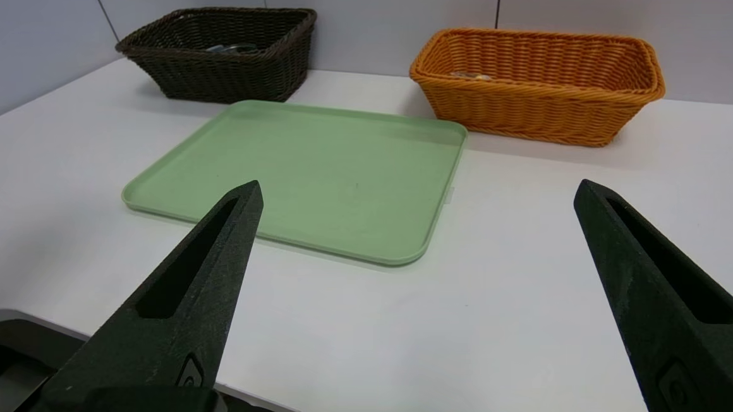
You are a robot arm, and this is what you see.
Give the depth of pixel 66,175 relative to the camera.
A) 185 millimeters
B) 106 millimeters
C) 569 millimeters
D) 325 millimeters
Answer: C) 569 millimeters
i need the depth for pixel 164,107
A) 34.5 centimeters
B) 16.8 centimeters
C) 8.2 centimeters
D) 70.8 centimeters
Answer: D) 70.8 centimeters
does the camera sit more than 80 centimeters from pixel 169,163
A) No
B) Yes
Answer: A) No
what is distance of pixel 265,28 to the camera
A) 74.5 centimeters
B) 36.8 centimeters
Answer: A) 74.5 centimeters
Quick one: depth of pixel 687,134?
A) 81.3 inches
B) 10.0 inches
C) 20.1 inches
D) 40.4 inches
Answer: C) 20.1 inches
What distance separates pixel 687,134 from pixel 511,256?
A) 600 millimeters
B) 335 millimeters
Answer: B) 335 millimeters
